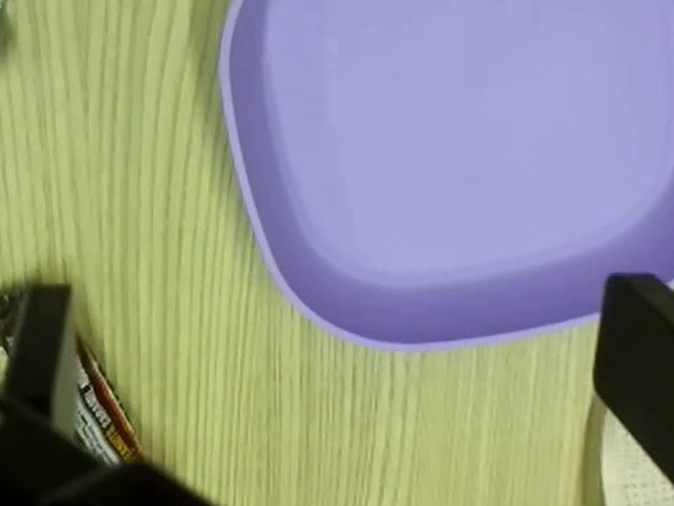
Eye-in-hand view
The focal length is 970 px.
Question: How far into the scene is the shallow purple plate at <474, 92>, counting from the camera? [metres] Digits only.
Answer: 0.394

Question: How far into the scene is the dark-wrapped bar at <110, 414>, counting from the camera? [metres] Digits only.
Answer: 0.430

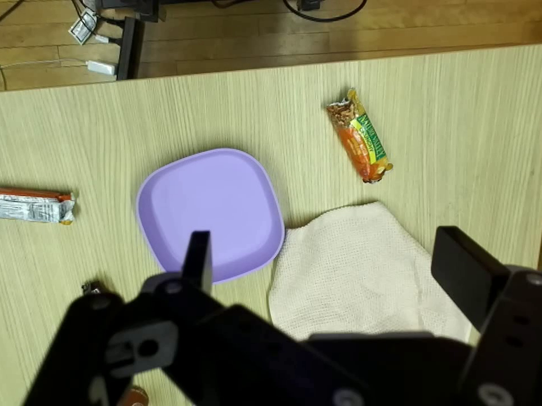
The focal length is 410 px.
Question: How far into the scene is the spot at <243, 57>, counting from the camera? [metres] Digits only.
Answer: 1.193

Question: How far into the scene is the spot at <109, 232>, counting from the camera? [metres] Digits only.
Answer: 0.566

